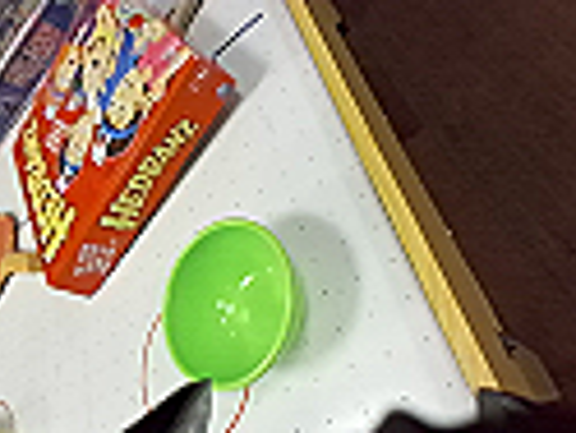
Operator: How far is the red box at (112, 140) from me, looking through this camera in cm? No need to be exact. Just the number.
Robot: 39
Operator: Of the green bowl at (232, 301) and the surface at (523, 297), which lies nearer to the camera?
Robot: green bowl at (232, 301)
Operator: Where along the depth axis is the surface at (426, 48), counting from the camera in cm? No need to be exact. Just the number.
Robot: 123
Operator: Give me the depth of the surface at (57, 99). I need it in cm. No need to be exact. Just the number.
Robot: 49
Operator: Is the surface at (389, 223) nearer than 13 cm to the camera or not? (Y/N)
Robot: N
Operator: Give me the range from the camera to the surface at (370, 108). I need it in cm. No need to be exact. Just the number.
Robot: 37
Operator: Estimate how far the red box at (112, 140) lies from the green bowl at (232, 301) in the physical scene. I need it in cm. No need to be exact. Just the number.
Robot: 20
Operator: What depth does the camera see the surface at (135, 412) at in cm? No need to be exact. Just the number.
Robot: 36
